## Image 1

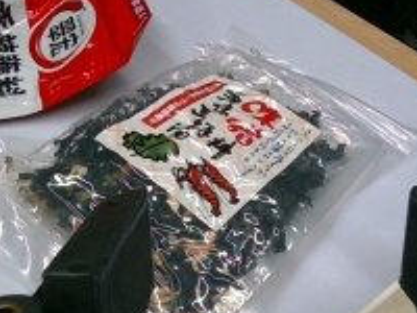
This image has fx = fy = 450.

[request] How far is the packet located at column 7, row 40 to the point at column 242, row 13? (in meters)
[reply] 0.219 m.
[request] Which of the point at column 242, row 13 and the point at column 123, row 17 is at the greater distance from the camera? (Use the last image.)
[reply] The point at column 242, row 13.
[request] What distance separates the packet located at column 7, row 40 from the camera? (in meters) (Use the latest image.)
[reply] 0.396 m.
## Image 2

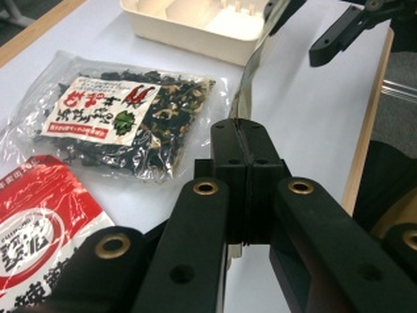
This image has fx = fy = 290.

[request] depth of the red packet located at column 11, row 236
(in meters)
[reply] 0.279 m.
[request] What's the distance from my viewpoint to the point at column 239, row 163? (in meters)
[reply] 0.089 m.
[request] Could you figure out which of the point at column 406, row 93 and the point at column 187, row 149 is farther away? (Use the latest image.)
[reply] The point at column 406, row 93.
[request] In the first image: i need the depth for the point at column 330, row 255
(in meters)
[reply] 0.270 m.
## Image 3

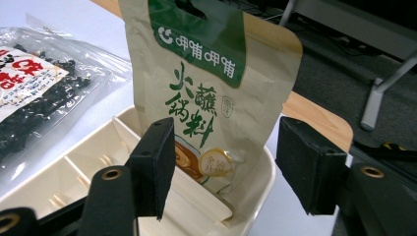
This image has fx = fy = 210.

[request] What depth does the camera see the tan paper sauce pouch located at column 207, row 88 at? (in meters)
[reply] 0.141 m.
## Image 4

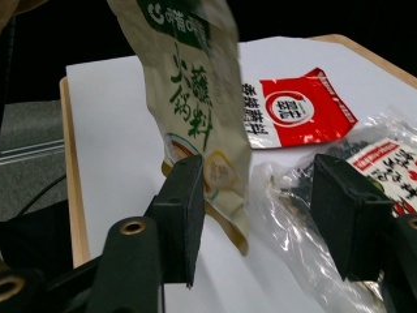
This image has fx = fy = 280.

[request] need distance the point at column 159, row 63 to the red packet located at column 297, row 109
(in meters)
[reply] 0.256 m.
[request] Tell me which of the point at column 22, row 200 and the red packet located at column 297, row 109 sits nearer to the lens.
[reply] The red packet located at column 297, row 109.
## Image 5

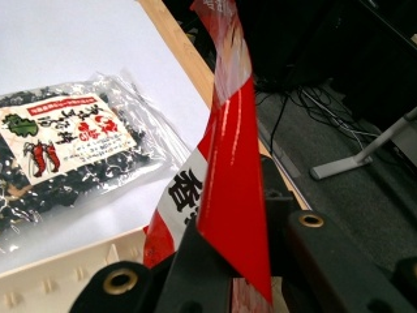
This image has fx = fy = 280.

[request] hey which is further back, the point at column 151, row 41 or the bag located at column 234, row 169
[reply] The point at column 151, row 41.
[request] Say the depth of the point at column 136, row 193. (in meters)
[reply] 0.333 m.
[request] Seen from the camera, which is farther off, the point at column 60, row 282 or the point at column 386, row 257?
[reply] The point at column 386, row 257.
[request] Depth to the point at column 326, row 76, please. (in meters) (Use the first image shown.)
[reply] 0.400 m.
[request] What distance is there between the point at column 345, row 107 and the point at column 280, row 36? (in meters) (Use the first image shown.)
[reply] 0.123 m.
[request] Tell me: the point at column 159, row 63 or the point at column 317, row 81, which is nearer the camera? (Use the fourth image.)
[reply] The point at column 159, row 63.
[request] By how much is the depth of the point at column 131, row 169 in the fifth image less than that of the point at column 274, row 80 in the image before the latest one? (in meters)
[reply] 0.097 m.
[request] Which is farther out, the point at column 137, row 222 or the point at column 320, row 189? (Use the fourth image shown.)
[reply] The point at column 320, row 189.
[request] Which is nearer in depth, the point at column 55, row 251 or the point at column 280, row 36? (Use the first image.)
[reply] The point at column 55, row 251.
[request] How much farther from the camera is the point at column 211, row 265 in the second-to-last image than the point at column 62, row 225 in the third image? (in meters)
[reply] 0.174 m.
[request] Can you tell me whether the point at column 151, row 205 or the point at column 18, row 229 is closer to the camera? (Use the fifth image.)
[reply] The point at column 18, row 229.
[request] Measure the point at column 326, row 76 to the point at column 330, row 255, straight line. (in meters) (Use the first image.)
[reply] 0.187 m.
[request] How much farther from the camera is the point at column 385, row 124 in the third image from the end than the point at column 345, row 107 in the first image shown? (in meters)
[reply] 0.922 m.
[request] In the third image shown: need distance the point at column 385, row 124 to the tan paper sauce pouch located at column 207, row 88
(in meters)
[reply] 1.555 m.
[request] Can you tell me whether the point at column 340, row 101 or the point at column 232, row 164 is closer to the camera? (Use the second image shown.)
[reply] The point at column 232, row 164.
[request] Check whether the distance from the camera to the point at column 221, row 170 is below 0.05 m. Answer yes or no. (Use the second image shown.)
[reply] No.
